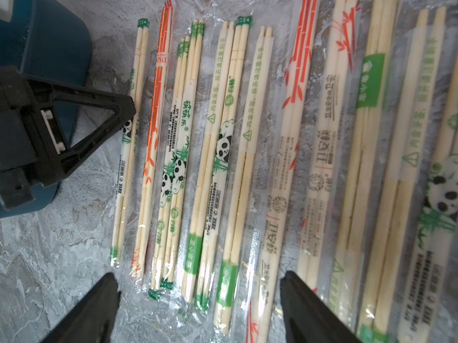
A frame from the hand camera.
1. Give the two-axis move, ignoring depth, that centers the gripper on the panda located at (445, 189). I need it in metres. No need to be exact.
right: 0.11 / up: 0.03
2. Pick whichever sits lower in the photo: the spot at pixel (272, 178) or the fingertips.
the fingertips
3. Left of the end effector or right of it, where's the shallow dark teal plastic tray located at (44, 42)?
left
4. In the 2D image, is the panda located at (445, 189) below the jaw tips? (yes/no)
no
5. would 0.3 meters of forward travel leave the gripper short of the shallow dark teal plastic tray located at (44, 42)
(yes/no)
no
